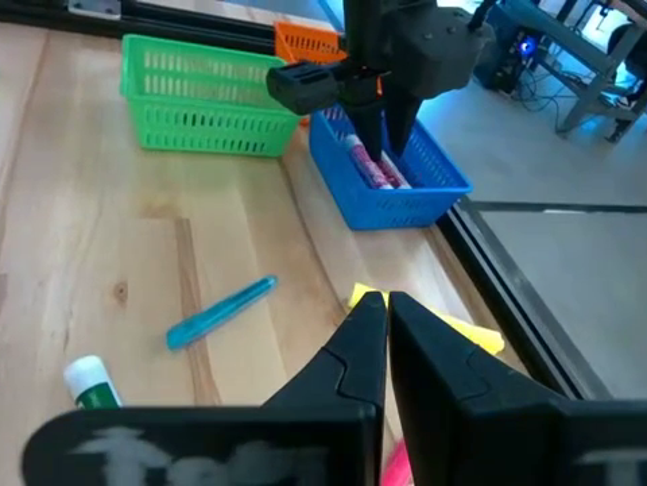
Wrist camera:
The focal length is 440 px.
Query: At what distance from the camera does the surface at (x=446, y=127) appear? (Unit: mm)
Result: 2519 millimeters from the camera.
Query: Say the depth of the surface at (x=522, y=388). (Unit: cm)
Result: 6.1 centimeters.
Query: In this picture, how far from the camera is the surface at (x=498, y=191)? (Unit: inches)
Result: 84.9 inches, roughly.
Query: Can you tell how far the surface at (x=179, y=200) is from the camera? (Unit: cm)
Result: Looks like 35.9 centimeters.
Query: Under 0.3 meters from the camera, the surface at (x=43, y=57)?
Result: no
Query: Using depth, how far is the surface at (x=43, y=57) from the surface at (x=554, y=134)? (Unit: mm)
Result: Somewhere around 3142 millimeters.
